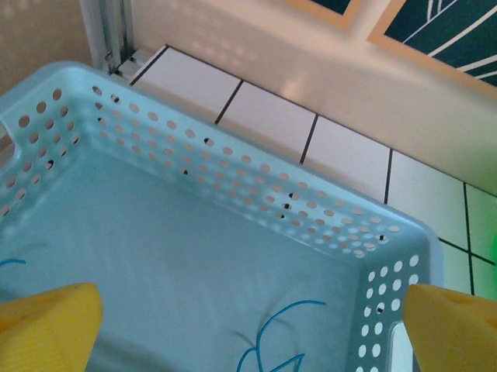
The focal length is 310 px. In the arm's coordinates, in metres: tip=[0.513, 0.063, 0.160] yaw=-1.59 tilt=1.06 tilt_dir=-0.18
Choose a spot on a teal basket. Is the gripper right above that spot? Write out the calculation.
Teal basket: at (231, 260)
Where the gripper would land: (195, 348)
Gap right in the image ~ 0.023 m
Gap up in the image ~ 0.064 m
Image right, in the arm's axes = (cos(yaw), sin(yaw)) = (cos(-1.59), sin(-1.59)) = (-0.019, -1.000)
Image up, in the arm's axes = (-sin(yaw), cos(yaw)) = (1.000, -0.019)
Move = gap right * image right + gap up * image up = 0.023 * (-0.019, -1.000) + 0.064 * (1.000, -0.019) = (0.064, -0.024) m
Target = tip + move = (0.513, 0.063) + (0.064, -0.024) = (0.577, 0.039) m
Distance to move = sqrt(0.064**2 + (-0.024)**2) = 0.068 m
Lined up (within 0.02 m)? 0.068 >= 0.02, so no
